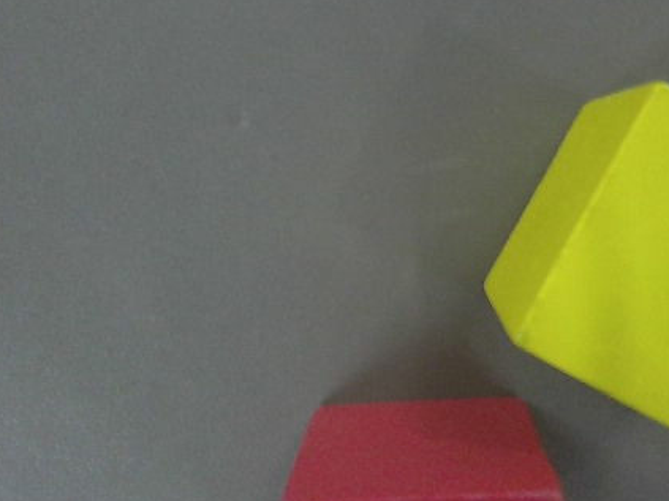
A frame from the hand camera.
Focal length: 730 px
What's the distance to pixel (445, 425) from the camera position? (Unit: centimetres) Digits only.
15.8
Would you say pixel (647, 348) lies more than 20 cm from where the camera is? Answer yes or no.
No.
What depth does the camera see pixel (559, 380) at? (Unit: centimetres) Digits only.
17.3
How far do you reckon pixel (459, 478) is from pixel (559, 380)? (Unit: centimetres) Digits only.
5.1
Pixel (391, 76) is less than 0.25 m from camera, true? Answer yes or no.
Yes.
